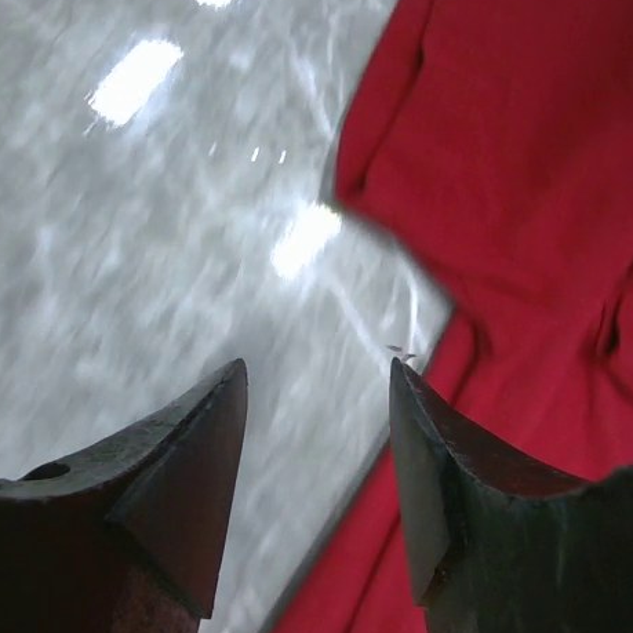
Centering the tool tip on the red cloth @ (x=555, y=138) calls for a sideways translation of 98 millimetres right.
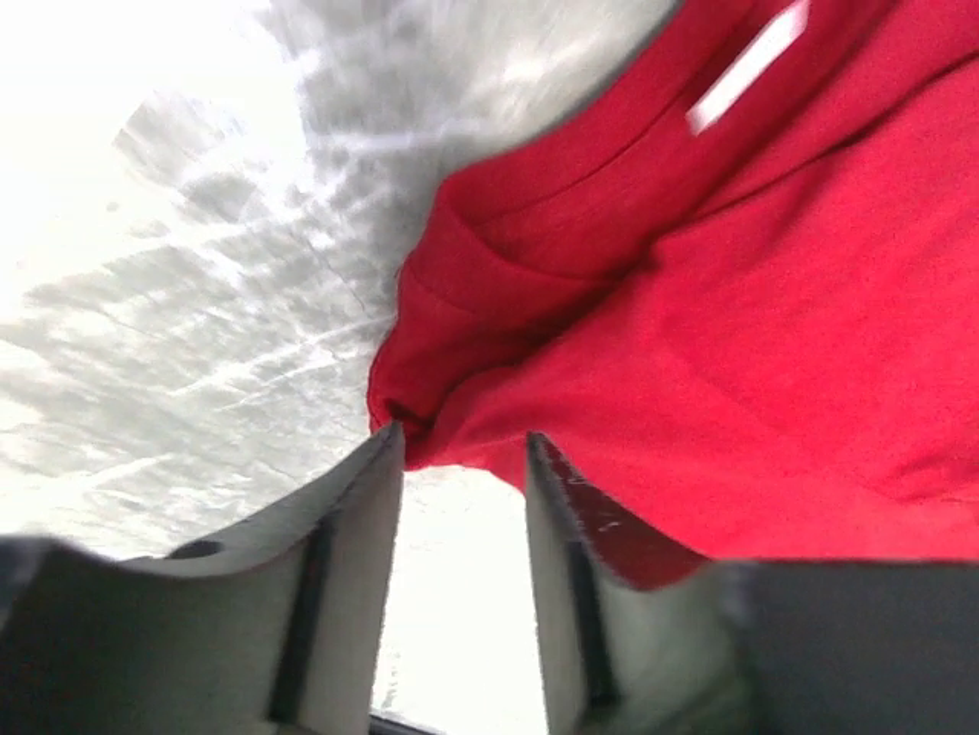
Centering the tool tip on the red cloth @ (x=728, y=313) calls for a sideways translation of 80 millimetres right.
